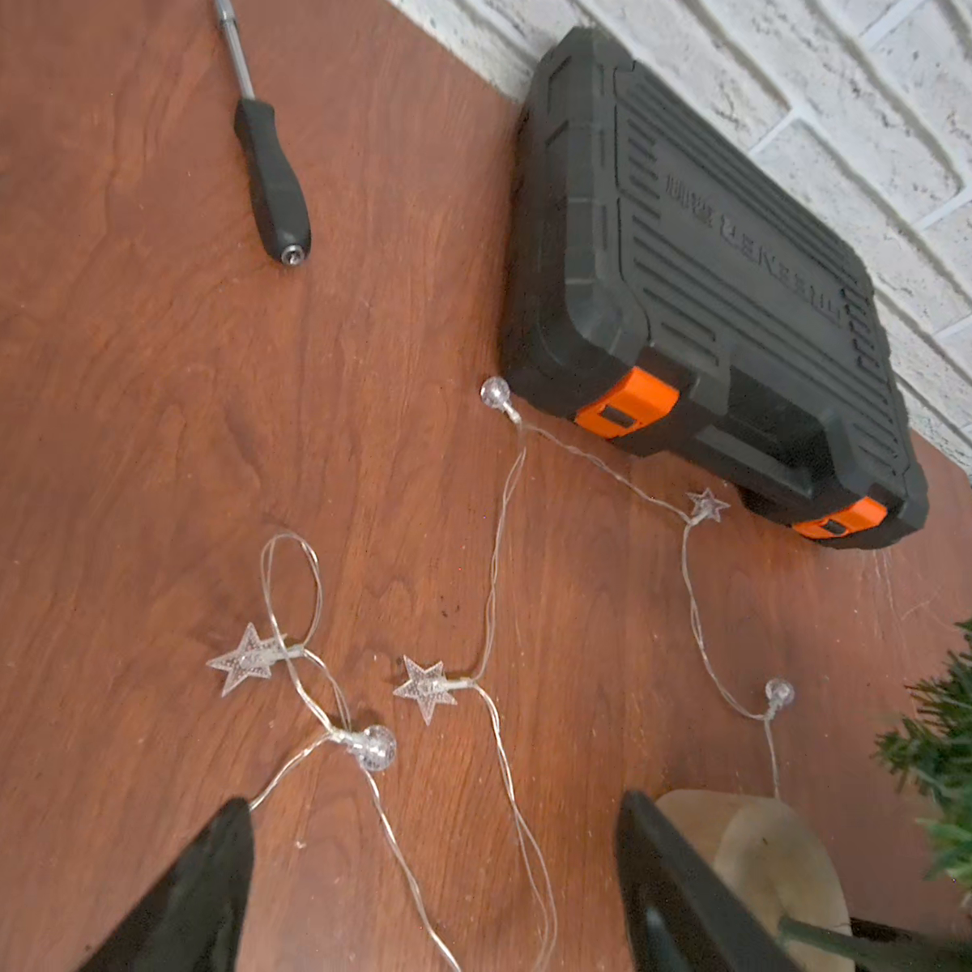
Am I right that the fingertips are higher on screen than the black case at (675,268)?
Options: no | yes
no
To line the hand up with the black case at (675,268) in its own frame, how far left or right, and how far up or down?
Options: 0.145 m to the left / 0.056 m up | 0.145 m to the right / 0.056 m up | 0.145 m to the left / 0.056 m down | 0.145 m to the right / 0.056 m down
0.145 m to the right / 0.056 m up
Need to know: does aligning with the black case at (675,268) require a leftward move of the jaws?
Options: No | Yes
No
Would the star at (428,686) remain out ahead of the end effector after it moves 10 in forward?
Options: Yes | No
No
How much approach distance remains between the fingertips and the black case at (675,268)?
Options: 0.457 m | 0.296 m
0.296 m
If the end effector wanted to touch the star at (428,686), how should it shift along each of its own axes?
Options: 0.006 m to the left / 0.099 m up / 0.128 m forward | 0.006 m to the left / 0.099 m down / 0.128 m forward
0.006 m to the left / 0.099 m down / 0.128 m forward
